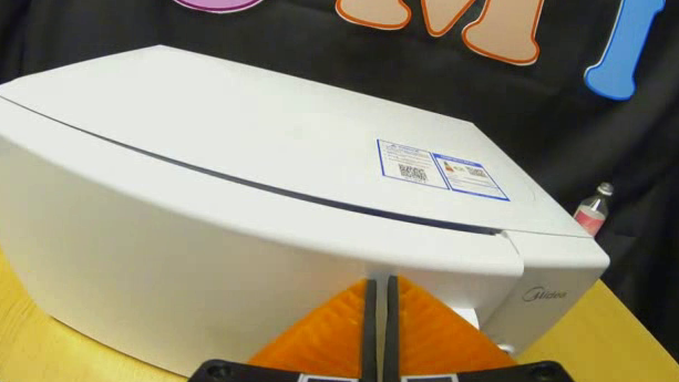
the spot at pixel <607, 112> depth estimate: 50.6 cm
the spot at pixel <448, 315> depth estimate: 11.5 cm
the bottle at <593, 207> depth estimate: 46.1 cm
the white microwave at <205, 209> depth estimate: 12.3 cm
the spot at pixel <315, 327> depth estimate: 11.1 cm
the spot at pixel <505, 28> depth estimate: 43.7 cm
